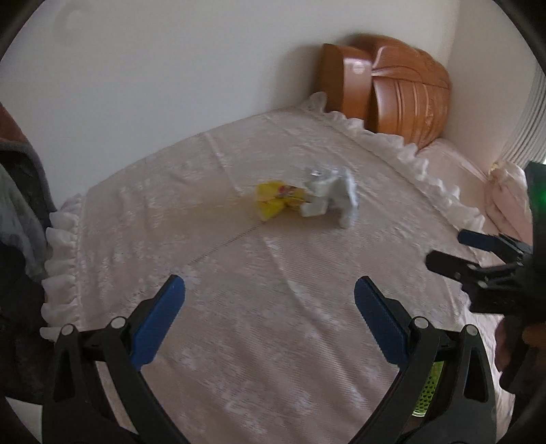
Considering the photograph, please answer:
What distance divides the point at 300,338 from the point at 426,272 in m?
0.196

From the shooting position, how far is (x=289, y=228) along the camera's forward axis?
0.891ft

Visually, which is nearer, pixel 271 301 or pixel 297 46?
pixel 271 301

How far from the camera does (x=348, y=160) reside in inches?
14.12

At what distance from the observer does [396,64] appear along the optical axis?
17.99 inches

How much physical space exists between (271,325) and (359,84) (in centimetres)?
57.4

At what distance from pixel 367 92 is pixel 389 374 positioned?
24.72 inches

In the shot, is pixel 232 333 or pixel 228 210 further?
pixel 228 210

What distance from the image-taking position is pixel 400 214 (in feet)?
0.938

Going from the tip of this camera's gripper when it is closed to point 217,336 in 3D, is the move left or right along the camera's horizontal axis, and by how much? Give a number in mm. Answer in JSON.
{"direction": "left", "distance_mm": 54}

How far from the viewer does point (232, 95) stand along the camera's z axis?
1.331 feet

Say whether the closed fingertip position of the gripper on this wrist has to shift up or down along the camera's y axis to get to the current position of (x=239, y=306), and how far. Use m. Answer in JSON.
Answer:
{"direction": "down", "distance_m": 0.055}

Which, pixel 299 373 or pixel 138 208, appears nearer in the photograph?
pixel 299 373

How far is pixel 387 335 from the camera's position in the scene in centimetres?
7.3

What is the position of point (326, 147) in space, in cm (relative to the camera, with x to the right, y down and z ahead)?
(11.2, -14.7, 38.4)

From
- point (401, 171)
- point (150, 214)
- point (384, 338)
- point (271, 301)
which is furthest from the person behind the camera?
point (401, 171)

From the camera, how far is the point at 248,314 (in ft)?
0.682

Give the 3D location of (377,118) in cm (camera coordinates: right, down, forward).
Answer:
(32.3, -31.3, 51.2)

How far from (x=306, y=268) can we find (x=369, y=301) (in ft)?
0.475

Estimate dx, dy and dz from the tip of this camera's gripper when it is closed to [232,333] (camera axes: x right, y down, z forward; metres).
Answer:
(-0.038, 0.080, 0.065)

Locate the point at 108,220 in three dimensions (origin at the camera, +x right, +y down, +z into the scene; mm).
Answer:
(-270, -4, 278)

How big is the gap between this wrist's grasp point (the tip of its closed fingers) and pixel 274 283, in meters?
0.104

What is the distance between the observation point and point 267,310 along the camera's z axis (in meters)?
0.211

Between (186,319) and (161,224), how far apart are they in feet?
0.463

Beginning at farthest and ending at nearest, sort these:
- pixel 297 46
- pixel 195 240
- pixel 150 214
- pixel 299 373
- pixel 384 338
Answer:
pixel 297 46 → pixel 150 214 → pixel 195 240 → pixel 299 373 → pixel 384 338

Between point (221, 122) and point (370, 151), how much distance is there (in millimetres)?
334

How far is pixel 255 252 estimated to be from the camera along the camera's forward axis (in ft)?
0.824
